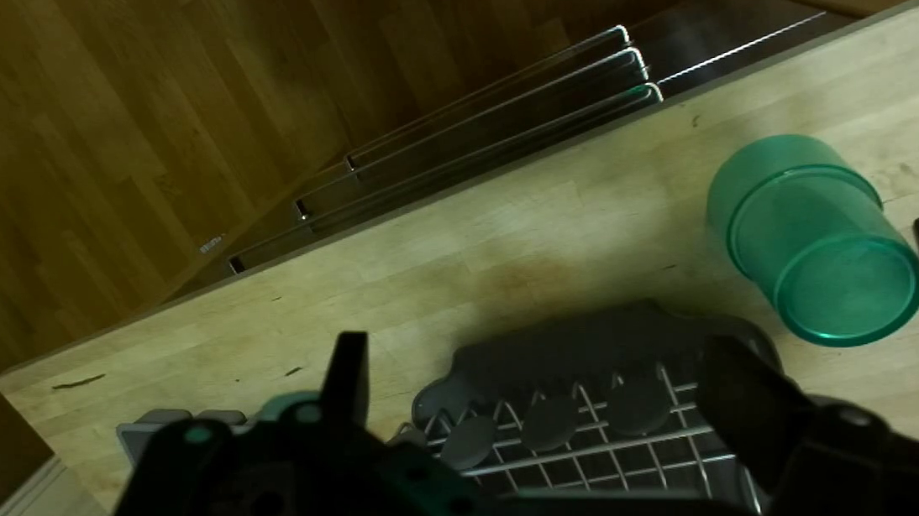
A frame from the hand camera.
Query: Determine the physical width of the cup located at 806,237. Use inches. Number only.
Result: 3.4
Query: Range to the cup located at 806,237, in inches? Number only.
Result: 12.6
